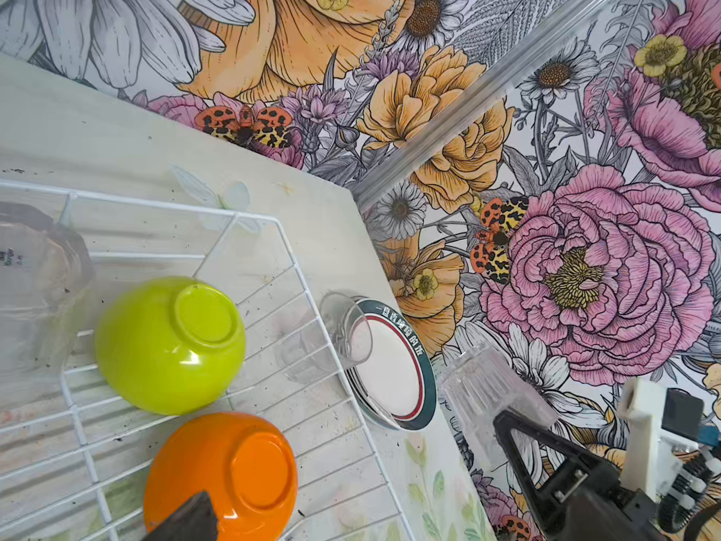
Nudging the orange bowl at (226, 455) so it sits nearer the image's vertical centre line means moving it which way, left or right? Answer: right
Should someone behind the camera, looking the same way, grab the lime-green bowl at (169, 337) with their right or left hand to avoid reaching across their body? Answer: left
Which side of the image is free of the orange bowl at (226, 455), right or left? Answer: right
